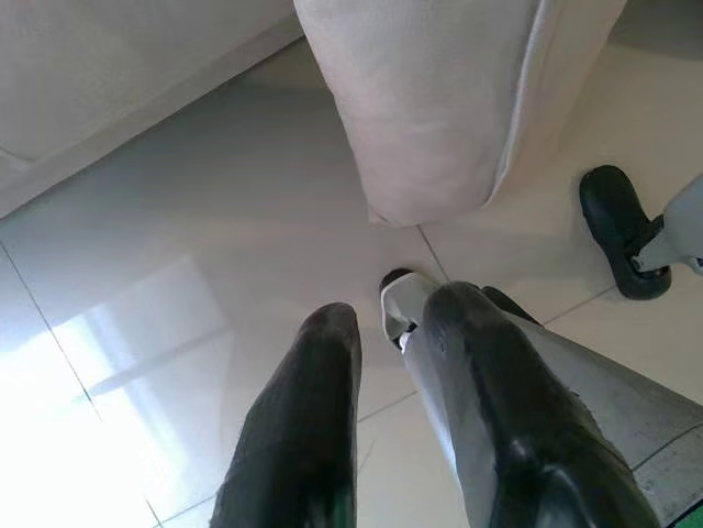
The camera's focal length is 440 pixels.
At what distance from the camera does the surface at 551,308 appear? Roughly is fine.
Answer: The camera is 65 centimetres from the surface at 551,308.
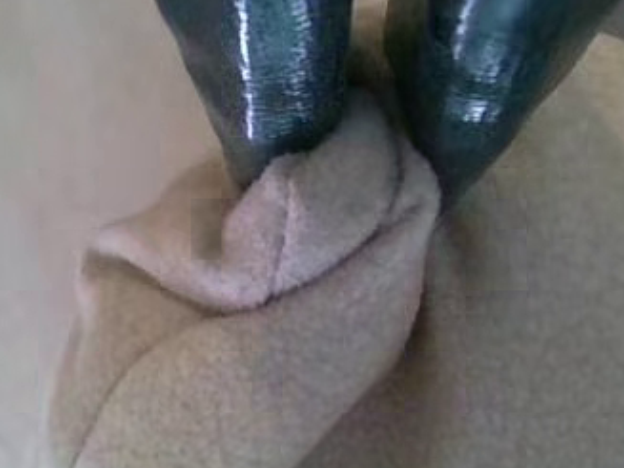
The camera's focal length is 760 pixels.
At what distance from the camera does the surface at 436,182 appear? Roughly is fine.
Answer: The camera is 8 centimetres from the surface at 436,182.
